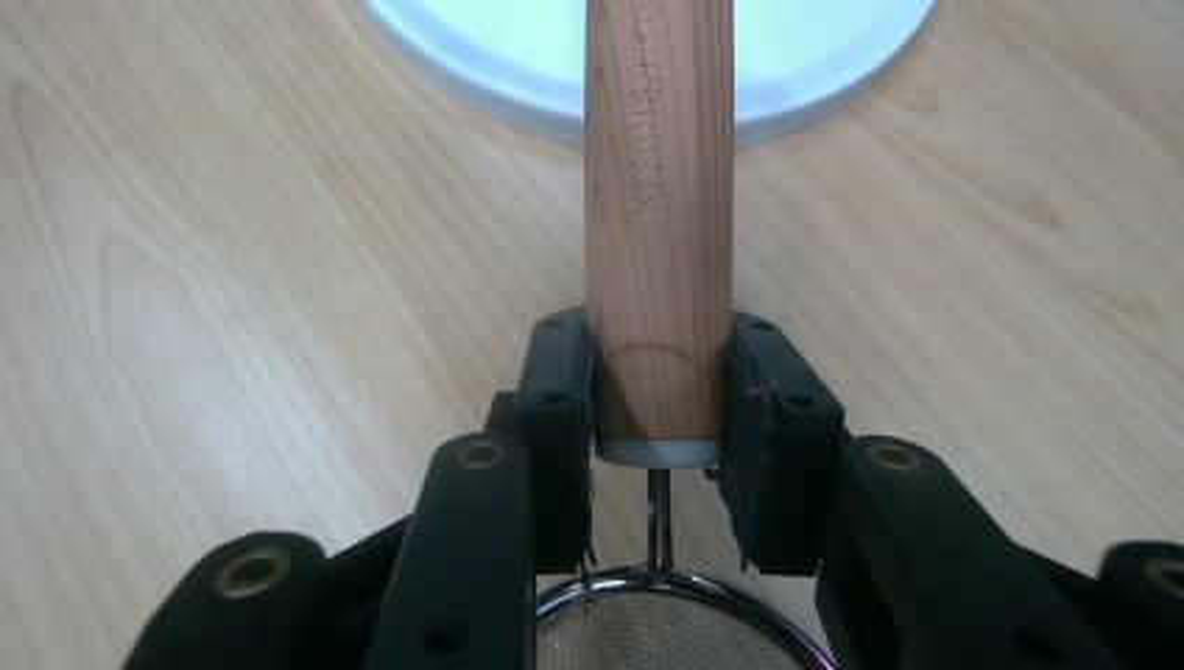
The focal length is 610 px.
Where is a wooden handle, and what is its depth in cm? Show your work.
Position in the image: (660, 210)
Edge pixels: (585, 220), (730, 220)
Span in pixels = 730 − 585 = 145 px
Actual span ≈ 2.3 cm
Distance from the camera = focal length × actual span ÷ span in pixels = 610 × 2.3 ÷ 145 = 9.7 cm
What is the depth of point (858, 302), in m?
0.171
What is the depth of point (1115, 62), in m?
0.203
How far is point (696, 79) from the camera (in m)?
0.091
